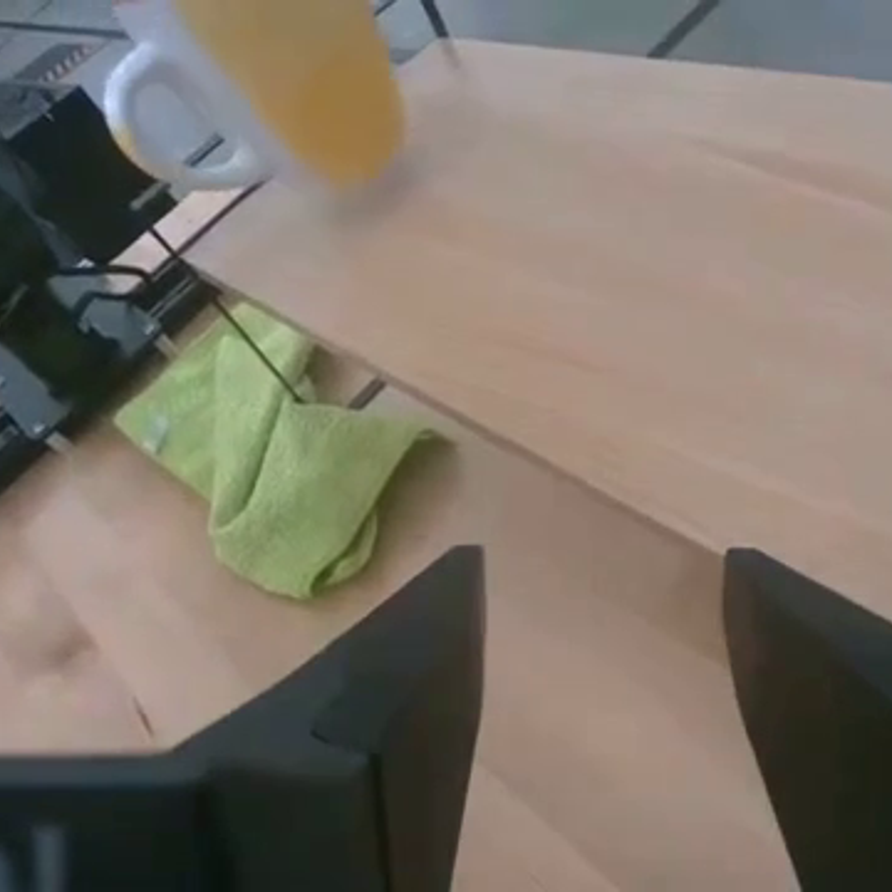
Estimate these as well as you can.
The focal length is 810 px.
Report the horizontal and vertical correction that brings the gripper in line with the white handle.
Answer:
Aiming the tool tip at the white handle without moving forward requires 0.158 meters to the left and 0.082 meters up.
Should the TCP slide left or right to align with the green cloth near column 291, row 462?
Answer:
The lateral correction needed for the green cloth is to the left.
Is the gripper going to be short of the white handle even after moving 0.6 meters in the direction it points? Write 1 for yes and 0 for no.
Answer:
0
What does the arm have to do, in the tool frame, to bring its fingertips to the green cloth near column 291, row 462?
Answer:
In the end effector's own frame, reaching the green cloth near column 291, row 462 takes a move of 0.159 meters to the left, 0.120 meters down and 0.344 meters forward.
